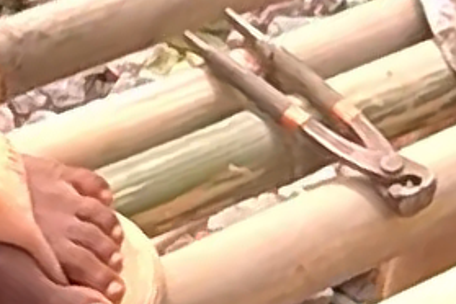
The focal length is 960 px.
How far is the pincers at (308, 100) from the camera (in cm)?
61.3
